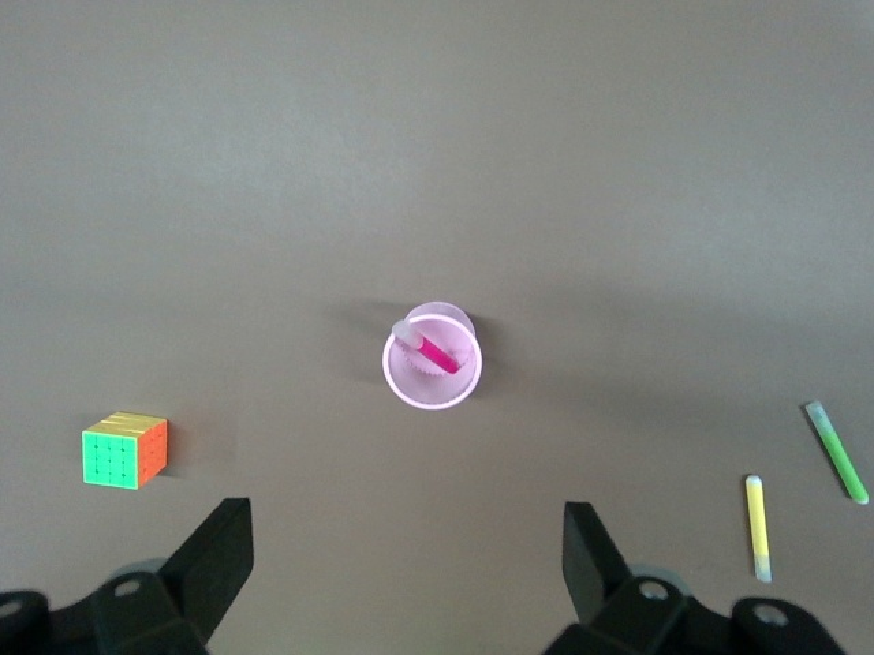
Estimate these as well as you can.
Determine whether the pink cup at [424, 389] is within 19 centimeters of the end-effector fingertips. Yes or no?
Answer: no
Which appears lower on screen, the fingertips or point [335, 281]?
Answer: the fingertips
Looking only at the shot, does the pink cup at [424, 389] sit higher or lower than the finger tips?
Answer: higher
